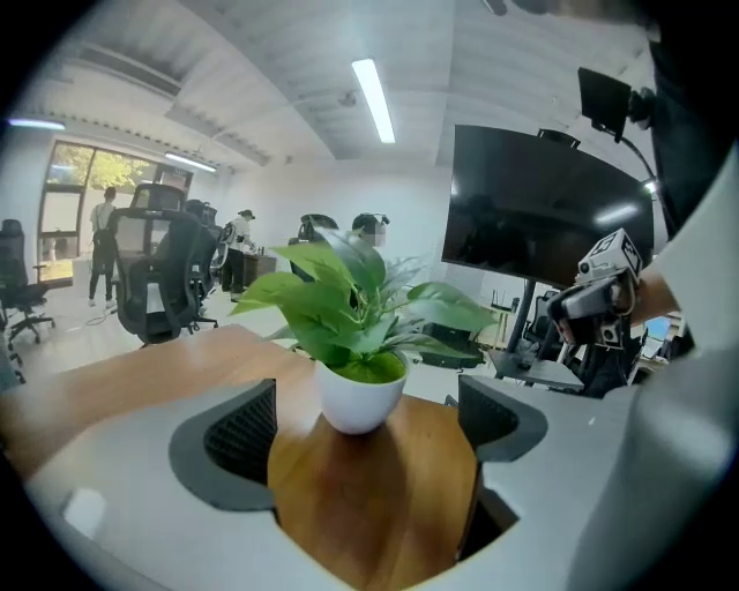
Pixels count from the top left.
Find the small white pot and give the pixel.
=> x=361, y=399
